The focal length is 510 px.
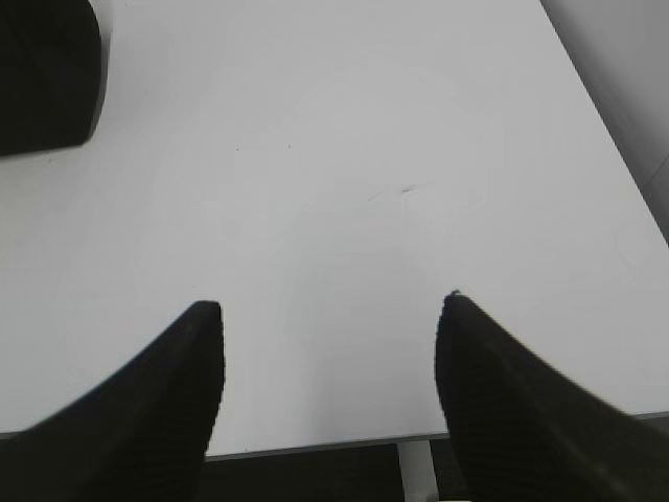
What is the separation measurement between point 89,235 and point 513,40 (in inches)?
12.59

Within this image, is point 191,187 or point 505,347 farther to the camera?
point 191,187

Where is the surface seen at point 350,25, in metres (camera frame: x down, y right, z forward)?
(-0.159, 0.011, 0.398)

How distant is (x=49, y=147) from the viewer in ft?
1.158

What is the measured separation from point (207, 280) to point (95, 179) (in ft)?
0.370

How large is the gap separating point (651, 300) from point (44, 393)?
319mm

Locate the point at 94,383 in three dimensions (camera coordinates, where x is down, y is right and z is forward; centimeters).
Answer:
(7.8, -12.5, 26.6)

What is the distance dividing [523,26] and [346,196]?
0.197 m

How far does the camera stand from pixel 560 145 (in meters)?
0.326

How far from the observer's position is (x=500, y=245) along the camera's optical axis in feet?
0.959

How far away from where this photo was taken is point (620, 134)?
14.72 inches

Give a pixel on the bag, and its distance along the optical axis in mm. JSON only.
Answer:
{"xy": [48, 73], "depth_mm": 322}

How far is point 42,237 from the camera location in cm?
31.5

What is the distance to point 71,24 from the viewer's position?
0.353m

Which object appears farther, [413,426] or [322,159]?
[322,159]

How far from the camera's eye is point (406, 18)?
398 millimetres

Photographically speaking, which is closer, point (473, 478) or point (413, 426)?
point (473, 478)

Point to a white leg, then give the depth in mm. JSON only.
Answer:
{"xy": [415, 471], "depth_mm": 621}

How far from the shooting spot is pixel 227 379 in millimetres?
262
